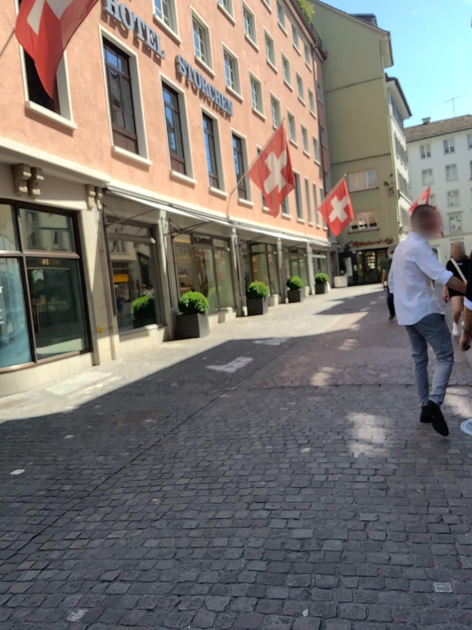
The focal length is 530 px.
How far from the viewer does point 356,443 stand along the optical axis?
3.97 meters

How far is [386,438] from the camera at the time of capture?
4016mm

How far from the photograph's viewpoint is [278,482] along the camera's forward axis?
3.36 meters

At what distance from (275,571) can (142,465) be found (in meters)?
1.90

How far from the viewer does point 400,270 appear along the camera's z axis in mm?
4109

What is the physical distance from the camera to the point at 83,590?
2.38 m

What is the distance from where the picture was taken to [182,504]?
320 cm

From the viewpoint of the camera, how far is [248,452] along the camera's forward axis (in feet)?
13.1

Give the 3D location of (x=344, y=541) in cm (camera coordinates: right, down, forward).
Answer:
(52, 110, 254)

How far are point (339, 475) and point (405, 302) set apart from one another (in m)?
1.48

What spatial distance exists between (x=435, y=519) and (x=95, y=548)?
69.2 inches

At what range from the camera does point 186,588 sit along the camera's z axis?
7.52ft

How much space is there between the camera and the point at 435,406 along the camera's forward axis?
162 inches

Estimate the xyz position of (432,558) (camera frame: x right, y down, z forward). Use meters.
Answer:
(0.87, 1.09, 2.34)

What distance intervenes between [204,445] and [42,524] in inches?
57.7

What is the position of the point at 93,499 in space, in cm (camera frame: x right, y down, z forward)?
(-94, 122, 346)
